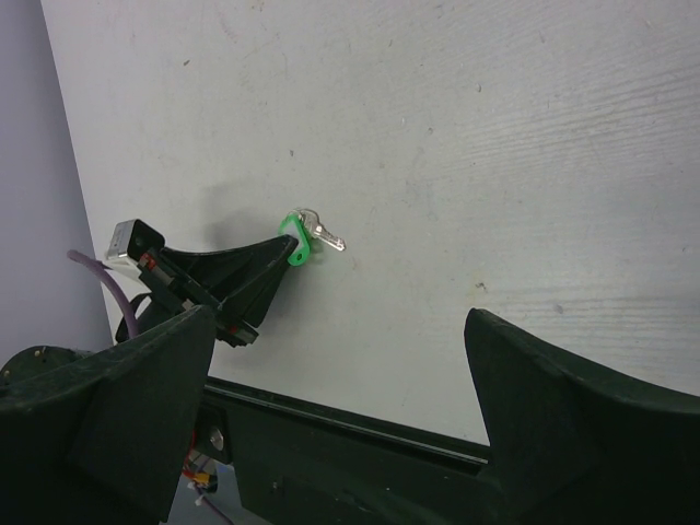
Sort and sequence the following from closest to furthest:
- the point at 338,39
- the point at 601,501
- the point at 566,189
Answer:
the point at 601,501 → the point at 566,189 → the point at 338,39

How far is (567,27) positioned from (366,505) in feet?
1.210

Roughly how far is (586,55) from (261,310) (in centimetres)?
27.8

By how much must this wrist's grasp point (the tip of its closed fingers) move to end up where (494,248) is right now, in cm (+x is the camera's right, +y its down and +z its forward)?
(9.0, -2.6, 10.5)

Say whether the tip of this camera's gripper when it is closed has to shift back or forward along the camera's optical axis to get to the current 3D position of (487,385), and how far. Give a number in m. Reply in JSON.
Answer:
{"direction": "back", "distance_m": 0.024}

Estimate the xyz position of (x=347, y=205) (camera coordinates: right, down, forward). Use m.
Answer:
(0.000, -0.042, 0.325)

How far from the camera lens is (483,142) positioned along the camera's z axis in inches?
9.75

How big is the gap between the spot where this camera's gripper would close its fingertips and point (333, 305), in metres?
0.205

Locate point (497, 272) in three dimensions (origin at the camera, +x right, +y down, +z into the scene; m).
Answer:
(0.089, 0.007, 0.255)

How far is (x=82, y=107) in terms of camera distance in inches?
25.47

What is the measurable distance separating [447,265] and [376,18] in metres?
0.169

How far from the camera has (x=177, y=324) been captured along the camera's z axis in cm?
12.0

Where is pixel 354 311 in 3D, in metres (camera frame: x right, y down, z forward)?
(0.006, 0.039, 0.338)

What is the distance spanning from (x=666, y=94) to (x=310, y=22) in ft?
0.782

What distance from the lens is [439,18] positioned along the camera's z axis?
0.253m

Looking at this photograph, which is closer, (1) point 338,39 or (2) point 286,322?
(1) point 338,39

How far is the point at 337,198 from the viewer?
0.331 m

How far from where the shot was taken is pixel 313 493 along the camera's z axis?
0.412 metres

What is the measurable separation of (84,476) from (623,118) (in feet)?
0.789

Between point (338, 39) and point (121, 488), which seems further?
point (338, 39)

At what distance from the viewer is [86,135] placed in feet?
2.154

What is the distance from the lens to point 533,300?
9.58 inches

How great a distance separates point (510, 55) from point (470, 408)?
21.4 cm

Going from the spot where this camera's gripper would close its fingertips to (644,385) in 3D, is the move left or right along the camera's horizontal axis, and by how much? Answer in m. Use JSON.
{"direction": "right", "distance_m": 0.060}

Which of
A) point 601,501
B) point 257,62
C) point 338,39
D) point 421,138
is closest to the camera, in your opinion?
point 601,501

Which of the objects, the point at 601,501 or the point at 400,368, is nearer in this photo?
the point at 601,501

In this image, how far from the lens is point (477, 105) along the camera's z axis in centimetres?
24.7
